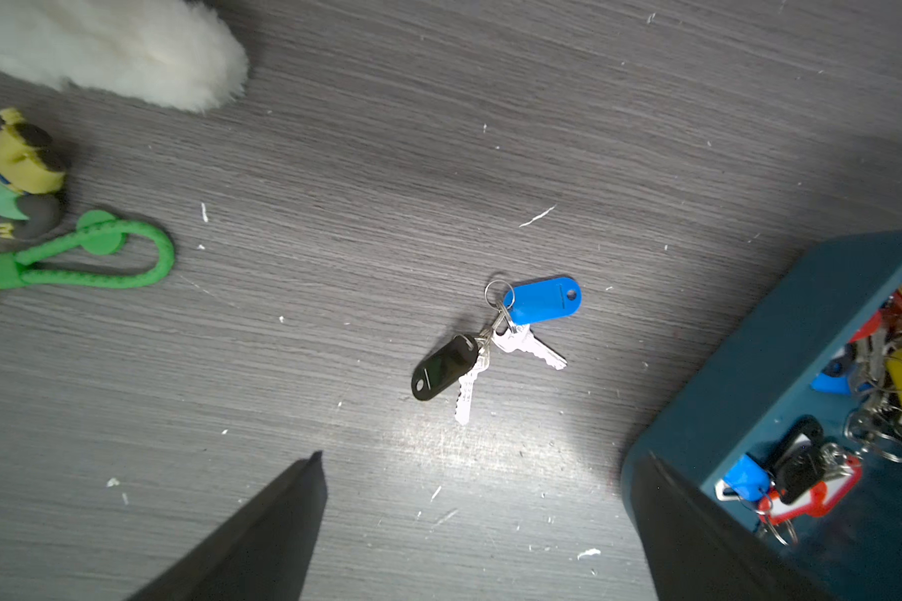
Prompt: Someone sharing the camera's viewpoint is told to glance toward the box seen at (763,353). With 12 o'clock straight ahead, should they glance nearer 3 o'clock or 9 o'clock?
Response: 3 o'clock

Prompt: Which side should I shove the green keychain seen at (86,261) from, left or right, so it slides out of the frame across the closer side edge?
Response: right

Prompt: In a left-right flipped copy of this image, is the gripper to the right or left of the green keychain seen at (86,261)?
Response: left

